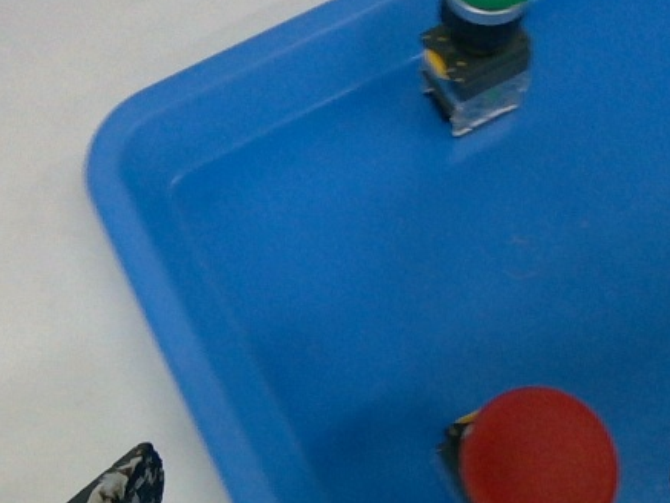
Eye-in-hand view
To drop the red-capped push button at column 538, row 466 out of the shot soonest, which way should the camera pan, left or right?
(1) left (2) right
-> 1
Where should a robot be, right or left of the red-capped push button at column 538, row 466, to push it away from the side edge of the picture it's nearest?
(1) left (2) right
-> 2
